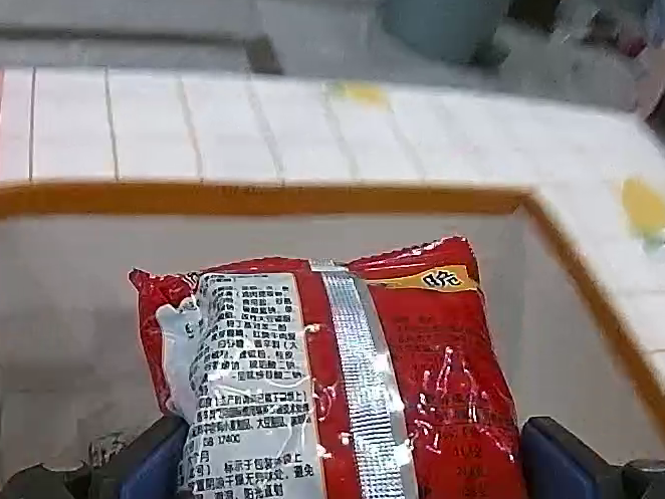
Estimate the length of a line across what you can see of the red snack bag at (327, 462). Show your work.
Physical size: about 6.0 cm
Edges: (177, 478), (516, 442)
Apparent size = sqrt((516 - 177)^2 + (478 - 442)^2) = 341 px
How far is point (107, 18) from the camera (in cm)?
127.7
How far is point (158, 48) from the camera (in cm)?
124.9
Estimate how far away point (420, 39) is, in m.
1.474
